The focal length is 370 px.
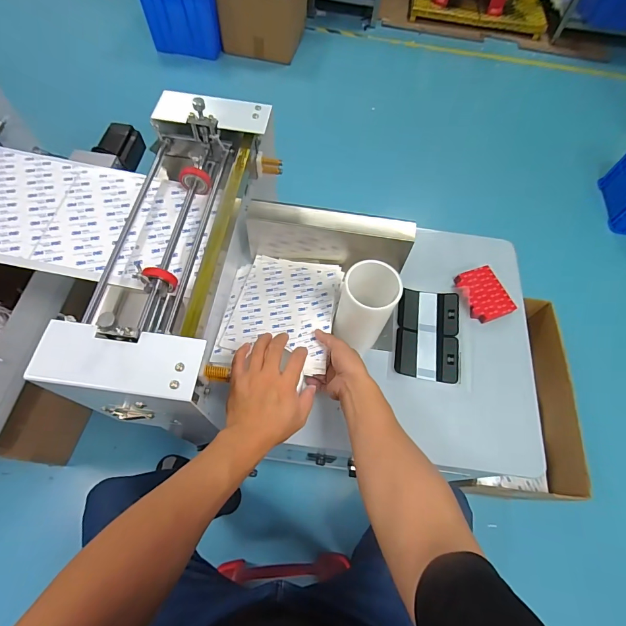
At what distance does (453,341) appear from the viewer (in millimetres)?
715

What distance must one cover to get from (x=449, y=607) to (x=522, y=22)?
9.318 ft

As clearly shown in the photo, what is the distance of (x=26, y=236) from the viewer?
1.764ft

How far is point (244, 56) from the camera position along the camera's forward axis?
2.045 m

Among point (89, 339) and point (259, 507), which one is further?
point (259, 507)

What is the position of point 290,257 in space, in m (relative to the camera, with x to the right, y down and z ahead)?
(-0.045, -0.110, 0.740)

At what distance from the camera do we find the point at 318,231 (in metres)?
0.720

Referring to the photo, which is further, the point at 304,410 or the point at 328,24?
the point at 328,24

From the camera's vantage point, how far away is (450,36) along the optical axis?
2.185 metres

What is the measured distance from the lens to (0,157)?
590 millimetres

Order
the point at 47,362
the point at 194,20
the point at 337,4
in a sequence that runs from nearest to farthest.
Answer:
the point at 47,362
the point at 194,20
the point at 337,4

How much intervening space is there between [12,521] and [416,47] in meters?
2.880

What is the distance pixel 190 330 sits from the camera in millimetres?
450

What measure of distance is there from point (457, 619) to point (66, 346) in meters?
0.452

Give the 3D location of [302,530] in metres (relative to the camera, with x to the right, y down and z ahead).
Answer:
(-0.032, 0.632, 1.073)

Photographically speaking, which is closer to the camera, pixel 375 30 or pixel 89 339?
pixel 89 339

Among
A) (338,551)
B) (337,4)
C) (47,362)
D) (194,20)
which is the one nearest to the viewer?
(47,362)

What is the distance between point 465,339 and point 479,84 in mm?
2178

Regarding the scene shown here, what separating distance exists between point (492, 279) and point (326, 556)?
853 mm

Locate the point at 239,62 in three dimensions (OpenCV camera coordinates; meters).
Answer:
(-0.390, -1.330, 1.963)

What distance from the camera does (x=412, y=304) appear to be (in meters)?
0.753

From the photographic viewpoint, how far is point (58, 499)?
110.3 cm

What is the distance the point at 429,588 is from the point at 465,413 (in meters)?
0.390
